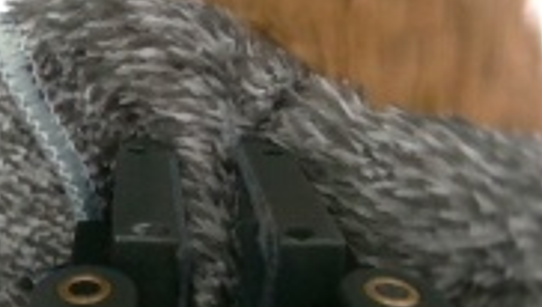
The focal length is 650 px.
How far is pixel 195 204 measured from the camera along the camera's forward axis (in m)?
0.096

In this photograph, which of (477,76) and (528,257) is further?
(477,76)

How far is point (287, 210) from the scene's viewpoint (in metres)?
0.081

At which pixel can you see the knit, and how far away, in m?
[430, 213], 0.099 m

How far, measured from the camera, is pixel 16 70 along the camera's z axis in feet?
0.330

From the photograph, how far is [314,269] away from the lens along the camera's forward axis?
0.249 feet

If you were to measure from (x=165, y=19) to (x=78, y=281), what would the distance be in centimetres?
6.0

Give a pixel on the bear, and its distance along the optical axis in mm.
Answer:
[379, 4], 144 mm

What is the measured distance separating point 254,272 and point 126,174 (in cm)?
2.2

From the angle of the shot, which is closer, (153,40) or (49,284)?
(49,284)

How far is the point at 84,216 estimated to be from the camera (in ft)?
0.309

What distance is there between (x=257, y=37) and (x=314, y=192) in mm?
52

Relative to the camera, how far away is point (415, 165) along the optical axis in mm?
102

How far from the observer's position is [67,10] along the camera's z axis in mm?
112

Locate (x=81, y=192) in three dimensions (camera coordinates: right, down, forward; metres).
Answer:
(-0.029, 0.006, 0.096)

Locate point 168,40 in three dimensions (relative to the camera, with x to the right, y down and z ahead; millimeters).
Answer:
(-18, -20, 112)

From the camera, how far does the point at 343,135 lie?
109mm

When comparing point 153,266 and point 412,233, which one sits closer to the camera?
point 153,266
